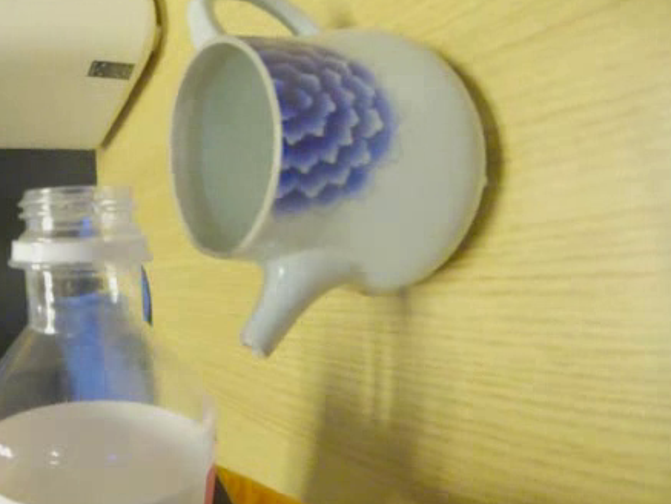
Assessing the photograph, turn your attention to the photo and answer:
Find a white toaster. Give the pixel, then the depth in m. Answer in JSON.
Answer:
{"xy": [37, 46], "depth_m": 0.246}

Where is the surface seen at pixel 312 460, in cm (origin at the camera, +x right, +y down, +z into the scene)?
(-0.2, 10.8, 21.6)

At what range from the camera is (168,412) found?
0.097 metres

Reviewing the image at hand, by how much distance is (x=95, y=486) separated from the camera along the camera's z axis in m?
0.080

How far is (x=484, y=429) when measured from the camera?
14.5cm

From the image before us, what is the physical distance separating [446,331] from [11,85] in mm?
323

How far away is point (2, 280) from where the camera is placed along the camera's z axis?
0.409 meters

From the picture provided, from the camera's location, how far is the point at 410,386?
0.570 feet

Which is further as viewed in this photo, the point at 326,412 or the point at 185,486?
the point at 326,412

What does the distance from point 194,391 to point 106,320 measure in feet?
0.095

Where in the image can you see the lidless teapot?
[326, 152]

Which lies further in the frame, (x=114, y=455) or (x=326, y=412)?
(x=326, y=412)

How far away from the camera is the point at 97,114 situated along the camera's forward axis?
1.184ft

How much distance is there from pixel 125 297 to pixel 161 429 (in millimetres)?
36

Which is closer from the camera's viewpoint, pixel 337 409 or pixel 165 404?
pixel 165 404

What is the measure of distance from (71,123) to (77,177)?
135 mm

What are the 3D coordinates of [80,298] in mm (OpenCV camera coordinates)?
(-55, 12, 96)

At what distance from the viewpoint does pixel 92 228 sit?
0.098 metres

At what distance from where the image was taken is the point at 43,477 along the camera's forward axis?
0.252 ft
